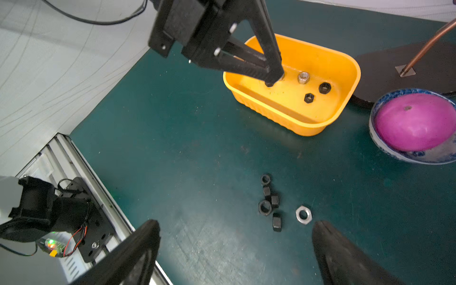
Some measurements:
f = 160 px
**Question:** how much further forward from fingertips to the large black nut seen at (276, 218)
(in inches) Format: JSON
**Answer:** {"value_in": 4.8}

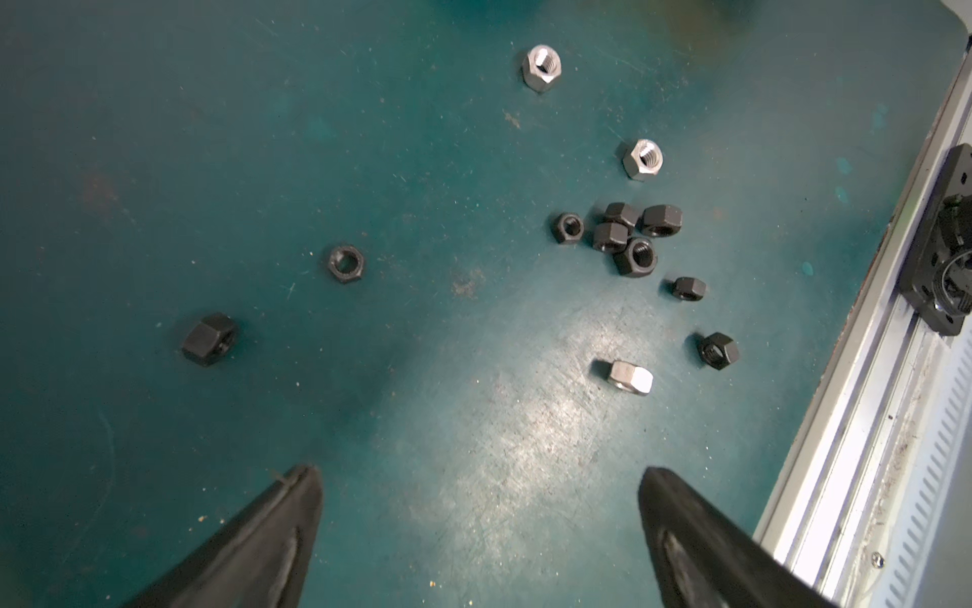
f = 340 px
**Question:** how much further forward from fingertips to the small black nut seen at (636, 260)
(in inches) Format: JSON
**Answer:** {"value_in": 6.1}

